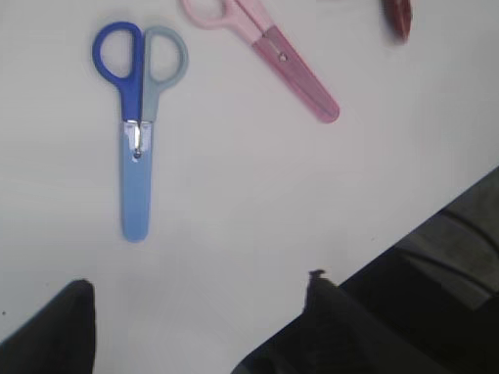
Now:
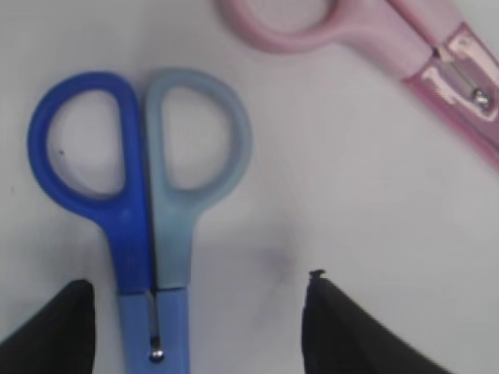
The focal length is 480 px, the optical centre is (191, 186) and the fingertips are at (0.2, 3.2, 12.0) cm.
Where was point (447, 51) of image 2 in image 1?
[268, 35]
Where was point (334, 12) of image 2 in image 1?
[224, 15]
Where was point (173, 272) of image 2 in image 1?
[149, 114]
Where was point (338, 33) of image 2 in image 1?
[225, 23]
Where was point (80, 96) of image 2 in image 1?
[116, 32]
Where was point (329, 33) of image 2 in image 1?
[222, 22]
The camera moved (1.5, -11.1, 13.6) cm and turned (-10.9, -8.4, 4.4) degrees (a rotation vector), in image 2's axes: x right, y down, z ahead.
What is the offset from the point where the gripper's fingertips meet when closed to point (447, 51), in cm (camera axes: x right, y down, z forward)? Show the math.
In image 1: (268, 35)
Lens distortion: small
Corrected for the turn = (268, 35) rotated by (10.9, 8.4, -4.4) degrees = (336, -90)
Disparity in y = -90 - 51 = -141 px
Pixels from centre = -90 - 186 = -276 px
Depth = (focal length · move down - pixels from centre · move ahead) / disparity = (480 · (-11.1) - (-276) · 13.6) / (-141) = (-5328 - (-3753.6)) / (-141) = -1574.4 / (-141) = 11.2 cm
Right of the camera = (x - centre x) · depth / focal length = (447 - 191) · 11.2 / 480 = 6.0 cm
Down from the camera = (y - centre y) · depth / focal length = (51 - 186) · 11.2 / 480 = -3.1 cm
From the fingertips = (right, down, depth) - fingertips = (6.0, -3.1, 11.2) - (0.2, 3.2, 12.0) = (5.8, -6.3, -0.8) cm
Would the fingertips close on that exact spot? no
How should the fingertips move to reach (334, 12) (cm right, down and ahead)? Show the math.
In image 1: (224, 15)
Lens distortion: small
Corrected for the turn = (224, 15) rotated by (10.9, 8.4, -4.4) degrees = (284, -107)
Disparity in y = -107 - 12 = -119 px
Pixels from centre = -107 - 186 = -293 px
Depth = (focal length · move down - pixels from centre · move ahead) / disparity = (480 · (-11.1) - (-293) · 13.6) / (-119) = (-5328 - (-3984.8)) / (-119) = -1343.2 / (-119) = 11.3 cm
Right of the camera = (x - centre x) · depth / focal length = (334 - 191) · 11.3 / 480 = 3.4 cm
Down from the camera = (y - centre y) · depth / focal length = (12 - 186) · 11.3 / 480 = -4.1 cm
From the fingertips = (right, down, depth) - fingertips = (3.4, -4.1, 11.3) - (0.2, 3.2, 12.0) = (3.2, -7.3, -0.7) cm
Would the fingertips close on that exact spot? no
